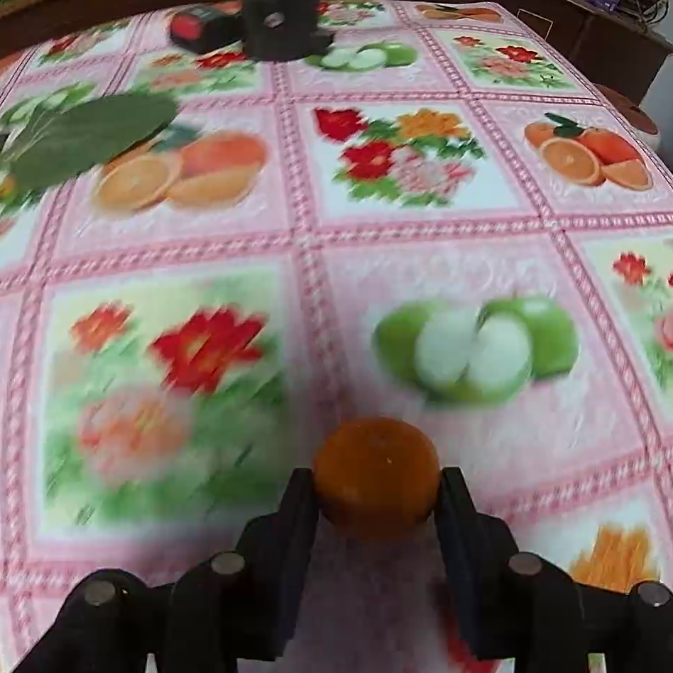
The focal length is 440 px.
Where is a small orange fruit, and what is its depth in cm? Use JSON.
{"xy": [378, 478], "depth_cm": 10.5}
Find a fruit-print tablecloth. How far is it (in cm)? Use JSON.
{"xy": [522, 220], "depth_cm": 19.8}
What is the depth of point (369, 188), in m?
0.194
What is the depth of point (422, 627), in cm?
11.6
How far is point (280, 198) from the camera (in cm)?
18.3
